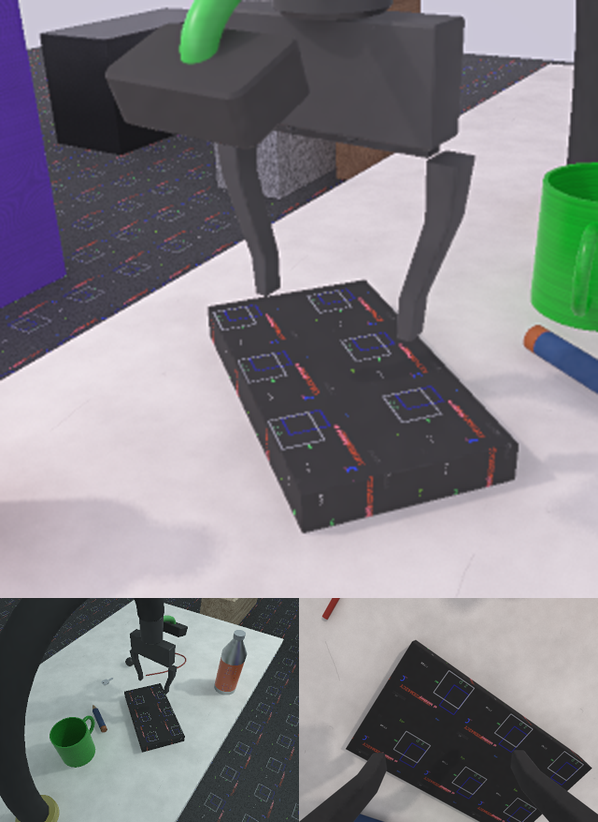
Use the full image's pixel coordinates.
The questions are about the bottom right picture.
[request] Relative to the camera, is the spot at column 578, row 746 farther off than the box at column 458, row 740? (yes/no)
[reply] Yes.
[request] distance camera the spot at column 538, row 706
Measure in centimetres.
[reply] Somewhere near 22.4 centimetres.
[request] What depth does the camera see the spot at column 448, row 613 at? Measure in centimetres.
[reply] Maybe 19.3 centimetres.
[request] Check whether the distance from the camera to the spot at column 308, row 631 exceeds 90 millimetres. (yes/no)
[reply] Yes.
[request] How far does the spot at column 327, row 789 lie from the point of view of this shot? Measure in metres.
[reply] 0.256 metres from the camera.
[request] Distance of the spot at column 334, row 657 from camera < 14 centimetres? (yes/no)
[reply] No.
